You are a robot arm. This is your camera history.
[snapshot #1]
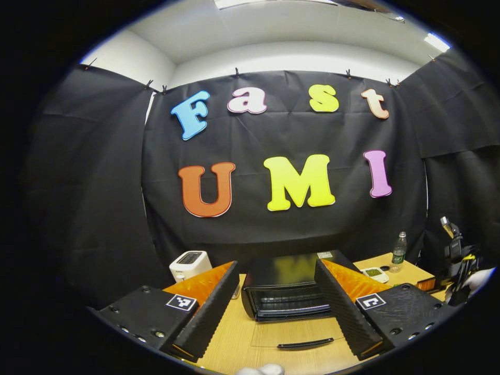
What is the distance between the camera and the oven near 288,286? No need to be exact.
Roughly 32 cm from the viewpoint.
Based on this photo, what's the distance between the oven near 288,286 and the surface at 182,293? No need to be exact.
About 33 cm apart.
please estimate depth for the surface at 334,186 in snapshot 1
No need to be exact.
Depth: 70 cm.
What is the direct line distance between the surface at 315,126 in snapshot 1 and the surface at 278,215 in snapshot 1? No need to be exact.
My estimate is 53 cm.
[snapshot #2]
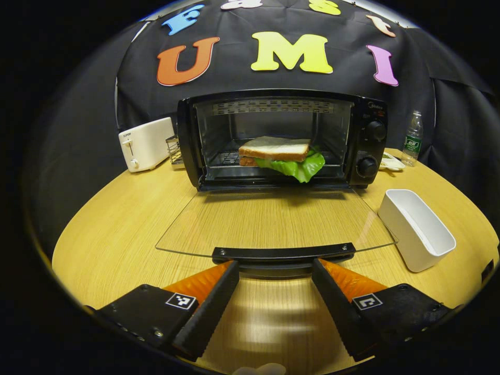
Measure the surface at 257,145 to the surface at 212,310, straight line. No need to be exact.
Just about 26 cm.
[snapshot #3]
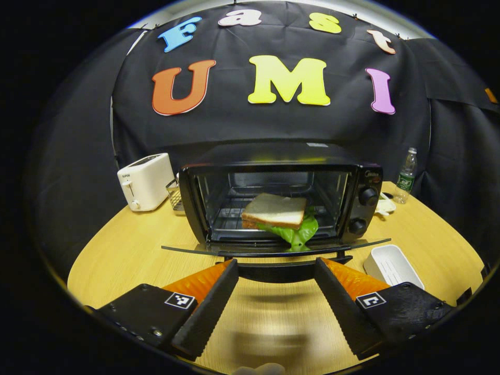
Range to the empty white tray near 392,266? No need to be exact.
The camera is 18 cm from the empty white tray near 392,266.
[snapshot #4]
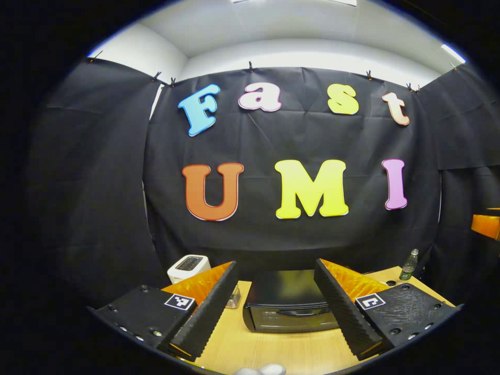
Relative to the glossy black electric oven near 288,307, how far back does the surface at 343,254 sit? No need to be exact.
Close to 33 cm.
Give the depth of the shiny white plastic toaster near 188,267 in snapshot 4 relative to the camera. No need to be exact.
52 cm, roughly.
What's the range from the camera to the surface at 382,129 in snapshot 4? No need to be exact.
The surface at 382,129 in snapshot 4 sits about 58 cm away.
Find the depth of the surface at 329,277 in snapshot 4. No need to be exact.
Somewhere near 9 cm.
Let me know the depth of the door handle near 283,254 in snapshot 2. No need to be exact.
About 13 cm from the camera.
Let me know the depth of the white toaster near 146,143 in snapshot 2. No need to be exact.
39 cm from the camera.
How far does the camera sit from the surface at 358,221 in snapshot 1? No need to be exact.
Looks like 66 cm.
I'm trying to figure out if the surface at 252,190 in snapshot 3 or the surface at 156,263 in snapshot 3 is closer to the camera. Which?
That's the surface at 156,263 in snapshot 3.
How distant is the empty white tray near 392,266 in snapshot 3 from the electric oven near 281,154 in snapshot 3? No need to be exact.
The distance is about 31 cm.
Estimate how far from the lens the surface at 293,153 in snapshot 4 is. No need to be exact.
About 68 cm from the camera.
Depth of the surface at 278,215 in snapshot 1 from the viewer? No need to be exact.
The camera is 71 cm from the surface at 278,215 in snapshot 1.
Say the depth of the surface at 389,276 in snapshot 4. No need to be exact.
Somewhere near 42 cm.
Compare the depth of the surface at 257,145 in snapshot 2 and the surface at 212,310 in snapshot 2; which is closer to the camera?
the surface at 212,310 in snapshot 2
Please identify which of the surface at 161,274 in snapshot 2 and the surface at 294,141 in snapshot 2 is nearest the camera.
The nearer one is the surface at 161,274 in snapshot 2.
